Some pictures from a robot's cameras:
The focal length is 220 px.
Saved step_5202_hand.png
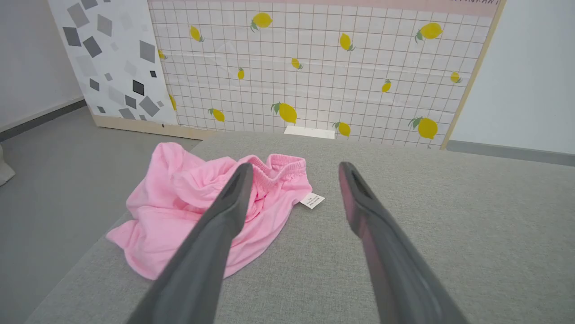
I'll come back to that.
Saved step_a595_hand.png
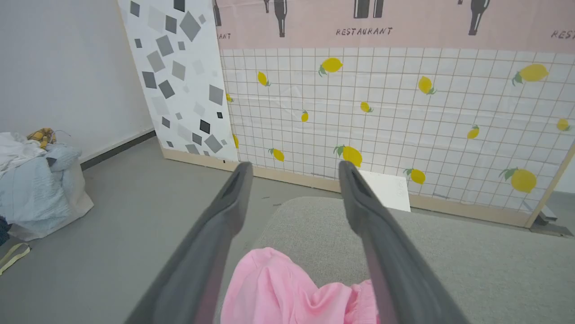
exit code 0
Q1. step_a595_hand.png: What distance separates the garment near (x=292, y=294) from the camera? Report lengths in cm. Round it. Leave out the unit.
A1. 21

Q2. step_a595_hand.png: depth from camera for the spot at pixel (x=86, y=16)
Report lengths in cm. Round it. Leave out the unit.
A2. 112

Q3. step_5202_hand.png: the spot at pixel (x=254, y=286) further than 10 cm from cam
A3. Yes.

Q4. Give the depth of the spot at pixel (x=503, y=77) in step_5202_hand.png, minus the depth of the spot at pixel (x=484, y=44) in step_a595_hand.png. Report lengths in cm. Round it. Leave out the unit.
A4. 28

